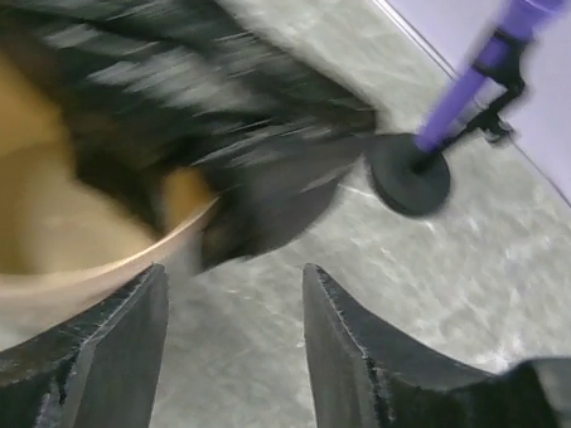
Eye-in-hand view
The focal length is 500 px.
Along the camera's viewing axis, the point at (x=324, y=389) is 10.6 cm out.
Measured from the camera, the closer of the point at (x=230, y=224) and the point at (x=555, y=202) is the point at (x=230, y=224).
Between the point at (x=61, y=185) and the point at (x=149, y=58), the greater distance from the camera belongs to the point at (x=61, y=185).
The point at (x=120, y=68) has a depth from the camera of 22.8 cm.
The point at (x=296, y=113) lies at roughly 23.8 cm from the camera.
